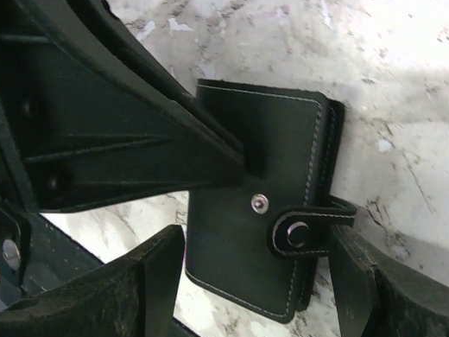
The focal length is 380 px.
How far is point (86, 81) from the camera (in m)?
0.12
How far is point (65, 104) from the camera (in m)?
0.13
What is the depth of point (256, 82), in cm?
18.3
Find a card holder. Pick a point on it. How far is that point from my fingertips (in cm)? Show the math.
Where the fingertips would meet: at (256, 233), depth ≈ 14.9 cm
Card holder: at (285, 123), depth ≈ 15.8 cm
Forward = object depth - fingertip depth = 15.8 - 14.9 = 0.9 cm
Right of the fingertips ≈ 1.2 cm
Down from the fingertips ≈ -4.5 cm
Distance = √(forward² + right² + down²) = √(0.9² + 1.2² + (-4.5)²) = 4.7 cm
